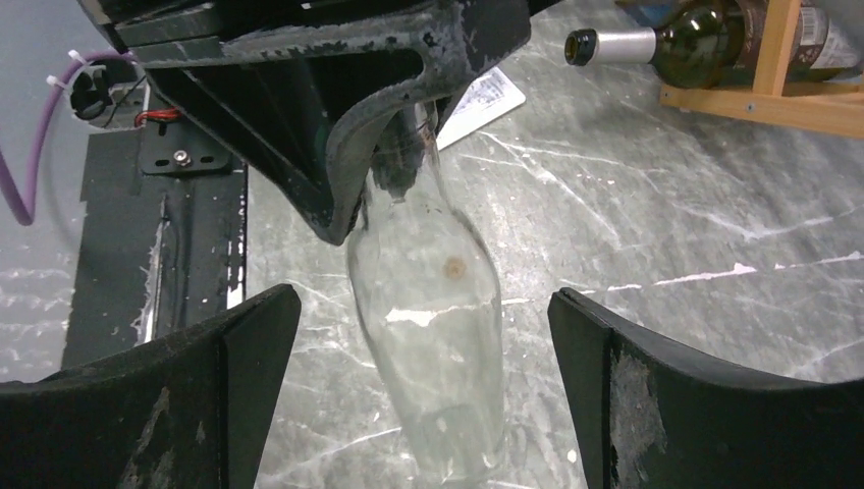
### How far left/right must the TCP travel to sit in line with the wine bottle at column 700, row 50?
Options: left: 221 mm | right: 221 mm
right: 221 mm

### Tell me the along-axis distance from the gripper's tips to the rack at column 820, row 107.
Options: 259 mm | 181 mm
181 mm

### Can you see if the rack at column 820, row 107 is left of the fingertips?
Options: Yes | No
No

